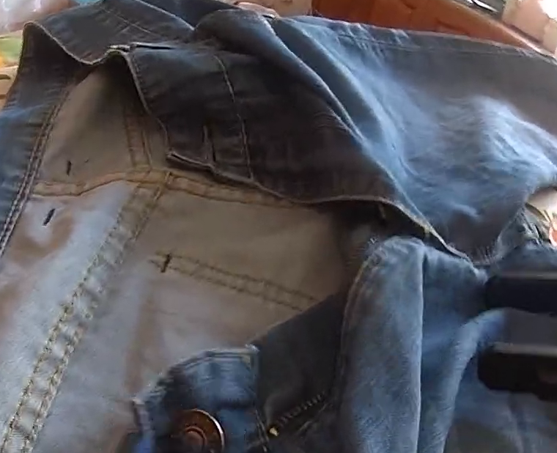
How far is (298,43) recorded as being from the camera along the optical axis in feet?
0.85

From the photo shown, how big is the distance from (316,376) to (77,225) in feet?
0.37

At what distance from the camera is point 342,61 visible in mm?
296

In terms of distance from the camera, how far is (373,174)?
0.658 feet

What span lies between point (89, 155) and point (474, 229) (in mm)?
191

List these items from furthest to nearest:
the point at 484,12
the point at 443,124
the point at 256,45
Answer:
the point at 484,12 → the point at 443,124 → the point at 256,45

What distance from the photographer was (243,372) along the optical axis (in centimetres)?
12.3

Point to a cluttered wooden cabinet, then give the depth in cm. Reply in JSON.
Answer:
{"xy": [476, 8], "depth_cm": 160.2}

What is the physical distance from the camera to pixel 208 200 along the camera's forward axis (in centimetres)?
20.5

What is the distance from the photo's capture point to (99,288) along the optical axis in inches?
6.06

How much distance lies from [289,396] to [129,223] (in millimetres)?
102

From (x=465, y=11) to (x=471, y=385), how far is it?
1762 mm

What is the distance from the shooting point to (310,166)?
8.54 inches

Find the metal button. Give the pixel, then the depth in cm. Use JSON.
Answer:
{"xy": [196, 433], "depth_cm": 10.6}

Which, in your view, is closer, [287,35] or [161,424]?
[161,424]

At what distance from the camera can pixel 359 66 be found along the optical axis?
1.023 ft

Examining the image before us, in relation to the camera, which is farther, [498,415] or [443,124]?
[443,124]

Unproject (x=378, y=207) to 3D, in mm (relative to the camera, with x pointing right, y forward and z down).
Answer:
(43, 196, -9)

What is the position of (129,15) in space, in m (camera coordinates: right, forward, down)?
(-0.096, 0.288, -0.156)
